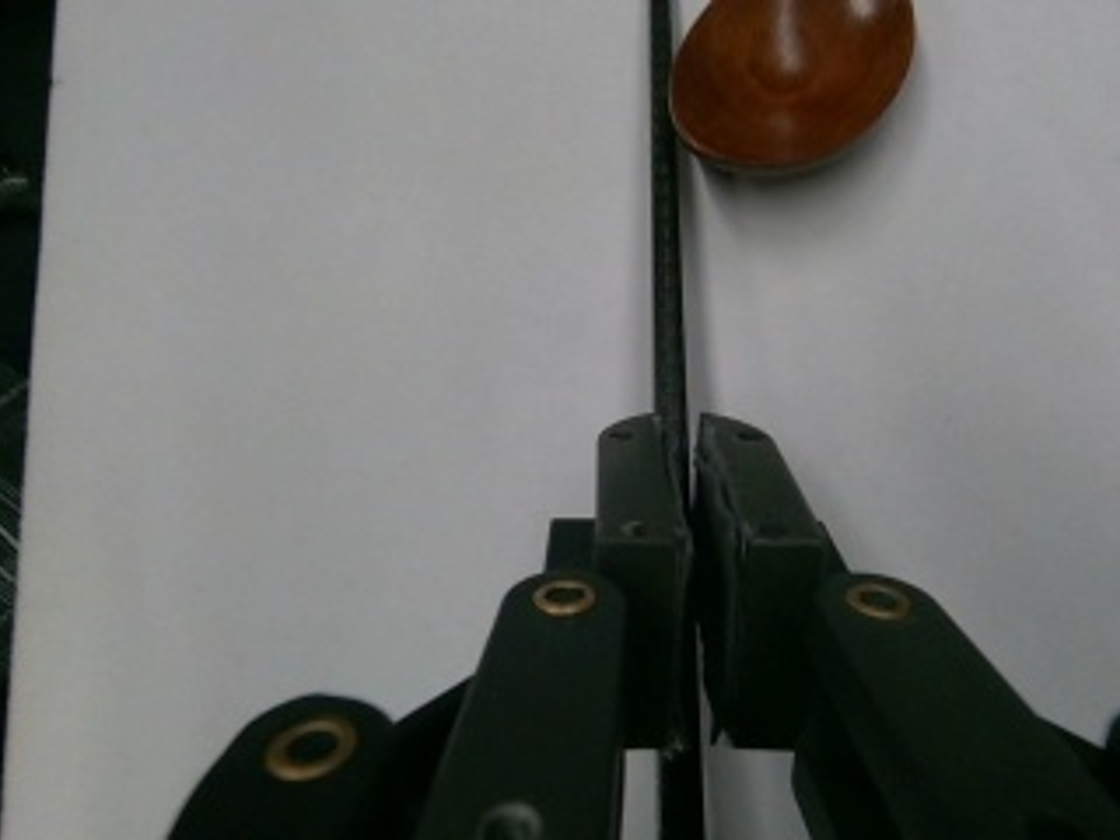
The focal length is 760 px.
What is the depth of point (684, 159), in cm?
14.9
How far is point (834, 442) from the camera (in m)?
0.124
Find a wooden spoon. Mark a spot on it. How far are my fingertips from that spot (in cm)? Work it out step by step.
Where the fingertips would meet: pixel (661, 464), depth ≈ 11.2 cm
Wooden spoon: pixel (789, 64), depth ≈ 14.6 cm
Forward = object depth - fingertip depth = 14.6 - 11.2 = 3.4 cm
Right of the fingertips ≈ 2.7 cm
Down from the fingertips ≈ -7.5 cm
Distance = sqrt(forward^2 + right^2 + down^2) = sqrt(3.4^2 + 2.7^2 + (-7.5)^2) = 8.7 cm
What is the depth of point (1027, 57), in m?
0.150
